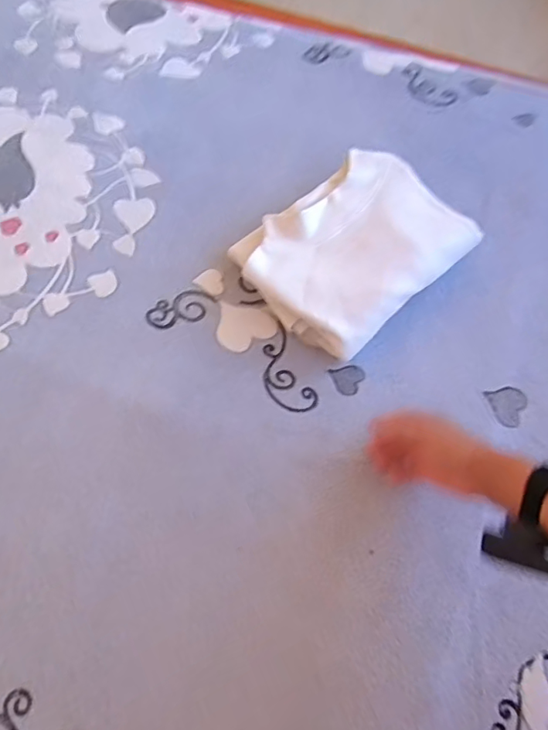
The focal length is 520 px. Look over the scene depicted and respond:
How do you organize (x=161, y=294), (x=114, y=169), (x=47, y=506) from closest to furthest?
(x=47, y=506)
(x=161, y=294)
(x=114, y=169)

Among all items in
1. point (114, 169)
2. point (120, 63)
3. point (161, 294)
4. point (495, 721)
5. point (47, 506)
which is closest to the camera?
point (495, 721)

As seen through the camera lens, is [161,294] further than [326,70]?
No

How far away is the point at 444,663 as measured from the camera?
0.560 meters

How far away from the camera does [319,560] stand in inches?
23.98

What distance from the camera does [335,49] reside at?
92.4cm

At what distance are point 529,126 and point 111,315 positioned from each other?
2.431 feet

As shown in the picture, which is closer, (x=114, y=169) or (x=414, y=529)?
(x=414, y=529)

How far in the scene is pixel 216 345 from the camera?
0.716 metres

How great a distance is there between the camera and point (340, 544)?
61.4 centimetres

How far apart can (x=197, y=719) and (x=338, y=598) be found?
191mm

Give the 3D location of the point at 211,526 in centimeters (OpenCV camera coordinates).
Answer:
(-7.5, 19.3, 63.1)

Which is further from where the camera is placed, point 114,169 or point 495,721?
point 114,169

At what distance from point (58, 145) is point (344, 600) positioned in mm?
794

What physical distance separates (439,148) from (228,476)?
63.0cm

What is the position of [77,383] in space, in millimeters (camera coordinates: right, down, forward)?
(-258, 25, 696)

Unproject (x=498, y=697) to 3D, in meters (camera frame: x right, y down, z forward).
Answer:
(0.236, 0.349, 0.547)

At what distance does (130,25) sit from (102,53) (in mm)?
95

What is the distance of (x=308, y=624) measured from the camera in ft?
1.910

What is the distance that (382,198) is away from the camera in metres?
0.713

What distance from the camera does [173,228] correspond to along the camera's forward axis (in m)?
0.786

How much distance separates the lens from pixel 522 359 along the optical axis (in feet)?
2.325

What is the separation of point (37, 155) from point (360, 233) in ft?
1.761
